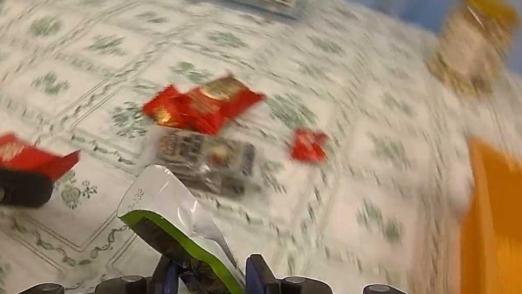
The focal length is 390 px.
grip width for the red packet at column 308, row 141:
2.4 centimetres
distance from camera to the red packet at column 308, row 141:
28.3 centimetres
